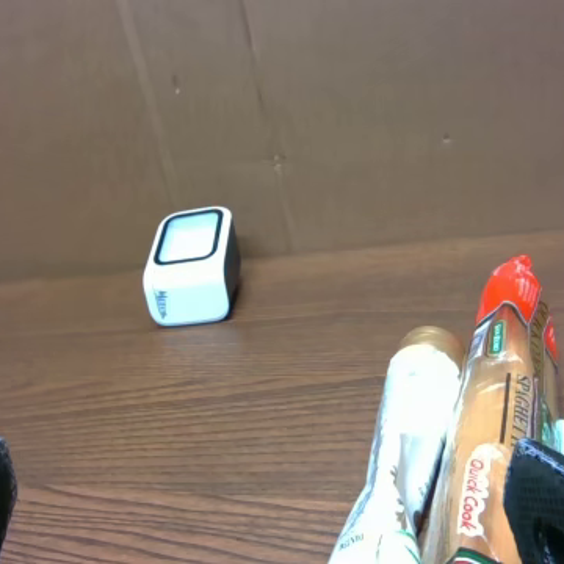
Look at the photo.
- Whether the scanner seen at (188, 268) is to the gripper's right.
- no
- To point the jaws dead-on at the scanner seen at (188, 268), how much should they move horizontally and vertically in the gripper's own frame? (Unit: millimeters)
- left 74 millimeters, down 137 millimeters
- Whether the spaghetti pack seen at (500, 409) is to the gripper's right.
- yes
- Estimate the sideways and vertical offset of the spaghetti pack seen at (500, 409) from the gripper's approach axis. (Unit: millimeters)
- right 120 millimeters, down 92 millimeters
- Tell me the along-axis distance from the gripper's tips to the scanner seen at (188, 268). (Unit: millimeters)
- 413 millimeters
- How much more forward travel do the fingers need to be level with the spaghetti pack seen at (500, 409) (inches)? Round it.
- 5 inches
